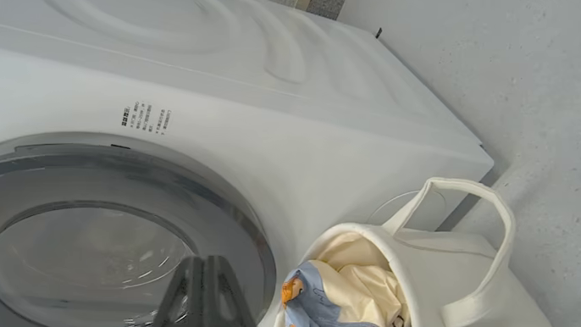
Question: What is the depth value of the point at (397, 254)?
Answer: about 0.433 m

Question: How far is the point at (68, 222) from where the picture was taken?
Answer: about 0.471 m

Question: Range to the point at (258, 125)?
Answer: about 0.459 m

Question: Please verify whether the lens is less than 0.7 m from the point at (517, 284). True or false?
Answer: true

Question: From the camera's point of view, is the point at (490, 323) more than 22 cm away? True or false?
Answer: true

